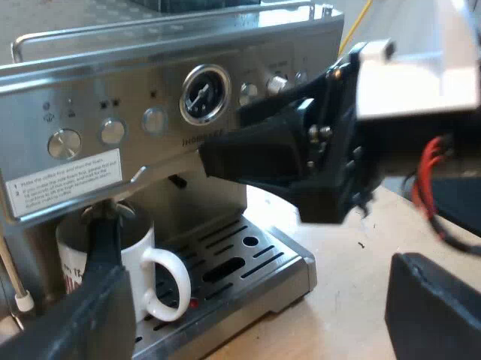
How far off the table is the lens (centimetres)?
The lens's height over the table is 40.3 centimetres.
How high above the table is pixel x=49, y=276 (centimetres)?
Relative to the table, the height of pixel x=49, y=276 is 9.0 centimetres.
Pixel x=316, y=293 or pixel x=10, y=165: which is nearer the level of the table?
Of pixel x=316, y=293 and pixel x=10, y=165, pixel x=316, y=293 is lower.
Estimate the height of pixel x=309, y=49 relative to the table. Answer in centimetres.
Relative to the table, the height of pixel x=309, y=49 is 29.7 centimetres.
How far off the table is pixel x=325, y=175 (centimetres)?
Pixel x=325, y=175 is 30.2 centimetres above the table.
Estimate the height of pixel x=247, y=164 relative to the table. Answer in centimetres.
Relative to the table, the height of pixel x=247, y=164 is 27.1 centimetres.
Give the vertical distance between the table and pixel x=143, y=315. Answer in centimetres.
Pixel x=143, y=315 is 6.1 centimetres above the table.
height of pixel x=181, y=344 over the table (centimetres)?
Pixel x=181, y=344 is 5.1 centimetres above the table.
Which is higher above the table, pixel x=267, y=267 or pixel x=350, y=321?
The one that's higher is pixel x=267, y=267.
